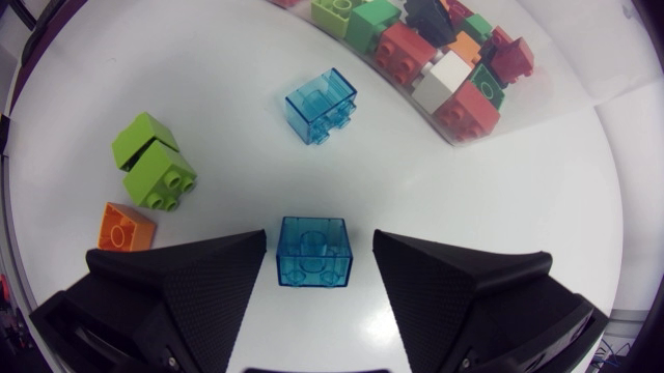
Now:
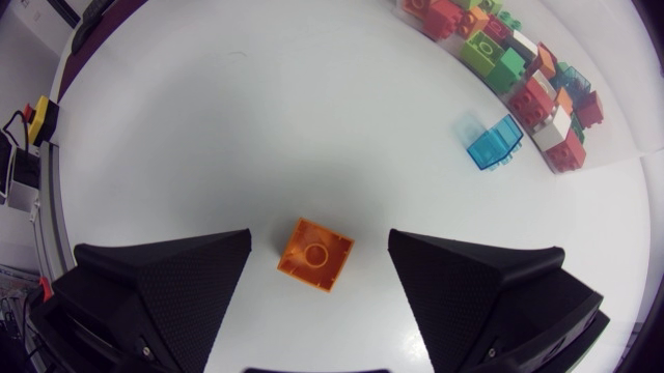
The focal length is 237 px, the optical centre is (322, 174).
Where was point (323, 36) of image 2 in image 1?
[176, 28]
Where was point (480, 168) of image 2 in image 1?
[306, 142]
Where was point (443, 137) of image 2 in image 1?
[261, 110]
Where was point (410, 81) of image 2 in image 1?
[239, 56]
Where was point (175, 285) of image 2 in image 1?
on the gripper
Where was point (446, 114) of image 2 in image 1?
[272, 84]
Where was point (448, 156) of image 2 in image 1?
[263, 132]
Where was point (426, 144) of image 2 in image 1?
[238, 121]
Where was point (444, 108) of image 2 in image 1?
[271, 77]
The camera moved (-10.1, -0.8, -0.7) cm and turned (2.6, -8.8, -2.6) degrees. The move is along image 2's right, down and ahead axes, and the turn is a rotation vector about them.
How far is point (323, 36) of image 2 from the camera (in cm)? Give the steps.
In image 1: (176, 28)
Lens distortion: too large to triangulate
Depth by eye ≈ 18.3 cm
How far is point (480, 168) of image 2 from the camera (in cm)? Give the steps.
In image 1: (306, 142)
Lens distortion: too large to triangulate
Depth by eye ≈ 14.3 cm
